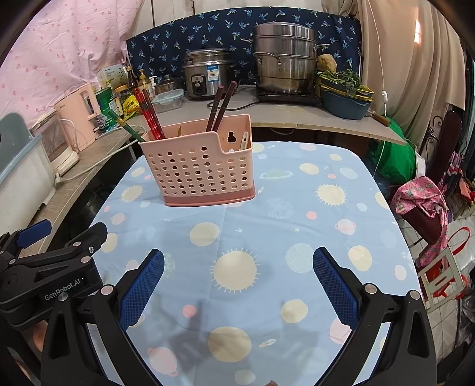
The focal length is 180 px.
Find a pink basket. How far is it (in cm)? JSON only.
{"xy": [196, 169], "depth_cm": 29.3}
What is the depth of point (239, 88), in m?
0.942
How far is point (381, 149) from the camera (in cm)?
65.2
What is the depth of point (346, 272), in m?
0.078
